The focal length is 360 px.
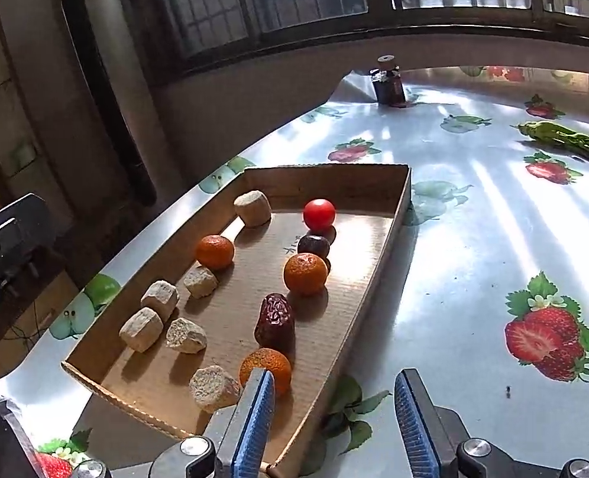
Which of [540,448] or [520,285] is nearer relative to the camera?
[540,448]

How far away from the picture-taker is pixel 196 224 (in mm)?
370

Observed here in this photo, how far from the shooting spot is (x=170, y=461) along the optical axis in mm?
68

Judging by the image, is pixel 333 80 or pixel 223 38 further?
pixel 223 38

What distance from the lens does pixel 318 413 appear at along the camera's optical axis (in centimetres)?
16.9

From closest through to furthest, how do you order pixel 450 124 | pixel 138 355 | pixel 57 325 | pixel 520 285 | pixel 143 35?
pixel 520 285
pixel 138 355
pixel 57 325
pixel 450 124
pixel 143 35

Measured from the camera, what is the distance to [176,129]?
1986 millimetres

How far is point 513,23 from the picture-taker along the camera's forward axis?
38.73 inches

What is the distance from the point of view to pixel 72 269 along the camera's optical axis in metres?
1.461

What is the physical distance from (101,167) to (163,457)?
2052 mm

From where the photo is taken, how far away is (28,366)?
10.84 inches

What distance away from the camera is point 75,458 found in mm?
193

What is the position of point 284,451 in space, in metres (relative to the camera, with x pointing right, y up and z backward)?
(-0.006, -0.093, -0.141)

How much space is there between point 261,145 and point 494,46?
996mm

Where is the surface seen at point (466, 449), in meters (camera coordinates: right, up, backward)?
(0.039, -0.048, -0.066)

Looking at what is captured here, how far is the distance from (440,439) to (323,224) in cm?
26.1

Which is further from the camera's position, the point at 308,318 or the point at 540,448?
the point at 308,318

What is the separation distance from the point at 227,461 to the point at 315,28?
1.683 m

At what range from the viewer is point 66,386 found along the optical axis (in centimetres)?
25.7

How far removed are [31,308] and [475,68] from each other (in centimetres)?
181.1

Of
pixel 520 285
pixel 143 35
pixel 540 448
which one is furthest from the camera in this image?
pixel 143 35

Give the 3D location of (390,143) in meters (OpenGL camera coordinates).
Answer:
(0.132, 0.138, -0.488)

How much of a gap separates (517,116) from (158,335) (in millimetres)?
598
